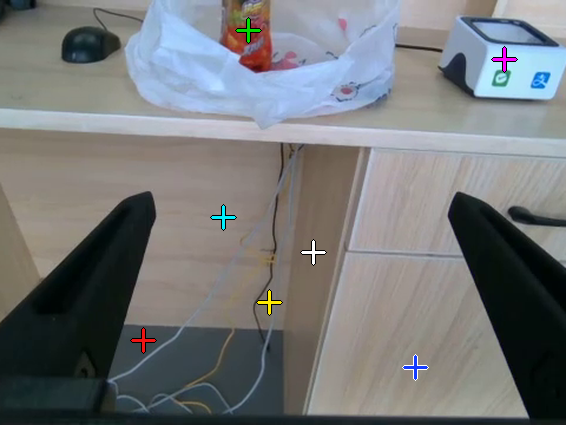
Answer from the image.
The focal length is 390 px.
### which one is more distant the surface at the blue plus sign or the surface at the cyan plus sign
surface at the cyan plus sign

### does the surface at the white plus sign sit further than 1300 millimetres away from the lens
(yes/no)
No.

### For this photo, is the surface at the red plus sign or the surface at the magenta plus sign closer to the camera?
surface at the magenta plus sign

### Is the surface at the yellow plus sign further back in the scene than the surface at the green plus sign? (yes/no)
Yes.

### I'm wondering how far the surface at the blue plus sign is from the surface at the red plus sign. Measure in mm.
932

